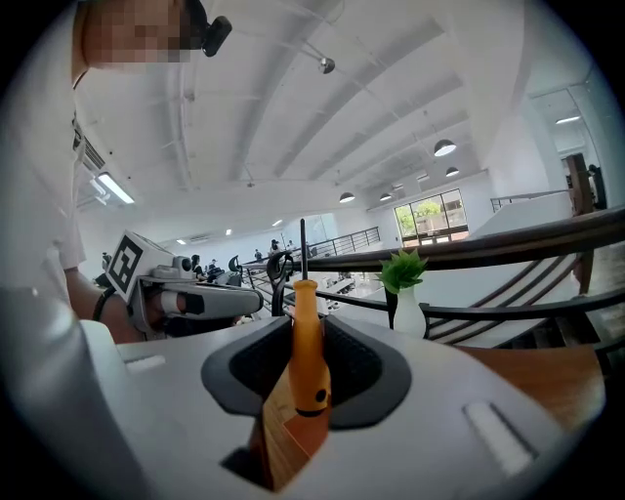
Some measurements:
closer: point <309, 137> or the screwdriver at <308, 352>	screwdriver at <308, 352>
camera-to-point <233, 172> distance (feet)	12.6
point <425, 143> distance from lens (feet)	11.9
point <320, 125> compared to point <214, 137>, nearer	point <214, 137>
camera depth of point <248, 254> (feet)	17.1
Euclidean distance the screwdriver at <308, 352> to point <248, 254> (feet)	18.4
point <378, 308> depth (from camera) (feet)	1.9
